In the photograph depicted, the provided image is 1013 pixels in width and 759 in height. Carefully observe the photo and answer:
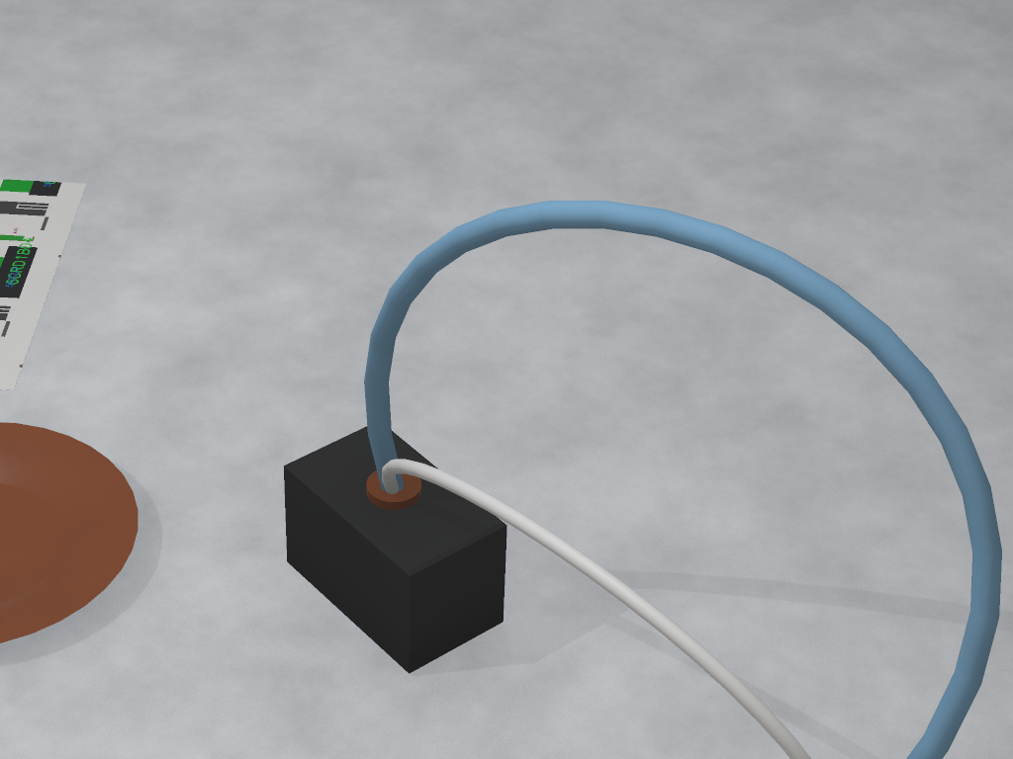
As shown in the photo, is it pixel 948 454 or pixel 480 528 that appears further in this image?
pixel 480 528

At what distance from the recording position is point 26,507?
1.202 m

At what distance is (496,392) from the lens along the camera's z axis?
1297 millimetres

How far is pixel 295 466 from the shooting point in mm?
1136

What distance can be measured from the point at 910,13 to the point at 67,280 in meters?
0.650

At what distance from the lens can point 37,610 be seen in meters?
1.131

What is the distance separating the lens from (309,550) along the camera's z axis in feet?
3.785

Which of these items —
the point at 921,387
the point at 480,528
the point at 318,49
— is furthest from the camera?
the point at 318,49

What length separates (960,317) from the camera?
1.367 meters

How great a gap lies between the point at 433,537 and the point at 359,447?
0.249 ft

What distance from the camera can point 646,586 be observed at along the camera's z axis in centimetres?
117.5

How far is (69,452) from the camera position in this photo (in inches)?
48.21

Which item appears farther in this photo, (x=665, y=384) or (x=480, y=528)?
(x=665, y=384)

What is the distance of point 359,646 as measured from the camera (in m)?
1.135

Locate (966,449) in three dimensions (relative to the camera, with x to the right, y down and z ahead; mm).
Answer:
(170, 26, 859)

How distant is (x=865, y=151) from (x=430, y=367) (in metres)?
0.366

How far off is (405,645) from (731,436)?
0.836ft

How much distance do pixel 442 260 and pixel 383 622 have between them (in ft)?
0.759

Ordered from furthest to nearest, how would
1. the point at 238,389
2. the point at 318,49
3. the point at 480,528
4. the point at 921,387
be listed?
the point at 318,49
the point at 238,389
the point at 480,528
the point at 921,387

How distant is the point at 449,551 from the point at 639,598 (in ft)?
0.667

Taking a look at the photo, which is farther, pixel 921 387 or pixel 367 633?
pixel 367 633

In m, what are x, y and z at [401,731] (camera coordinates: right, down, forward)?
(-0.049, 0.165, 1.091)

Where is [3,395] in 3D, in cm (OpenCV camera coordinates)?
(-27.7, 0.9, 128.1)
